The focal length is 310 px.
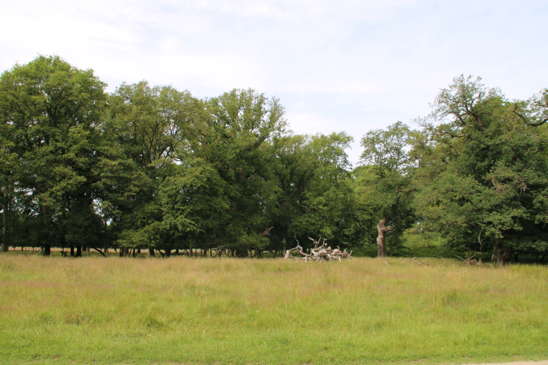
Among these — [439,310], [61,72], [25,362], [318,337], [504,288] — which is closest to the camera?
[25,362]

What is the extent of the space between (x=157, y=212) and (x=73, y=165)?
8.05 m

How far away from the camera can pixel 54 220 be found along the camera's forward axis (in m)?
26.4

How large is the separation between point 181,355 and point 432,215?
66.2ft

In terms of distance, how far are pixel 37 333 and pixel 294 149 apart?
30753 millimetres

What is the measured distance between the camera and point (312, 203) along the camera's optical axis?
33406mm

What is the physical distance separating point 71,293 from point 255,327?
224 inches

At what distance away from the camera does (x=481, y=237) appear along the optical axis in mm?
23609

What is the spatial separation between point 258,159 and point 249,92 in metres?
6.66

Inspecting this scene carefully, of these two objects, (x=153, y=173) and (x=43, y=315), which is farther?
(x=153, y=173)

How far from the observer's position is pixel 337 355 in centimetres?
576

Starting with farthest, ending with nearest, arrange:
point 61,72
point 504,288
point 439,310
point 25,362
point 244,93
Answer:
point 244,93
point 61,72
point 504,288
point 439,310
point 25,362

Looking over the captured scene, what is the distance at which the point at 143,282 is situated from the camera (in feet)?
37.5

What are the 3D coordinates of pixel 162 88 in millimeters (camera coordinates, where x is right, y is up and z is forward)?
(-10220, 8696, 28875)

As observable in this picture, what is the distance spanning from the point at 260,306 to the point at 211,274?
580 cm

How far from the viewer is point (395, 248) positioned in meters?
39.7

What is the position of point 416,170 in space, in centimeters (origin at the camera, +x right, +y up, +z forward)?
(1271, 104, 2798)

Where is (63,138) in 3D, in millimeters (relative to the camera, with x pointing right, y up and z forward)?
(-16922, 3513, 25234)

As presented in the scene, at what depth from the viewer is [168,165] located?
27.2 m

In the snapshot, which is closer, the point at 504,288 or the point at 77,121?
the point at 504,288

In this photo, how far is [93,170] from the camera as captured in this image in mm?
25484

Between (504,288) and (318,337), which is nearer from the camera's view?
(318,337)

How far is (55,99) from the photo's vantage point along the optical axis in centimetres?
2584
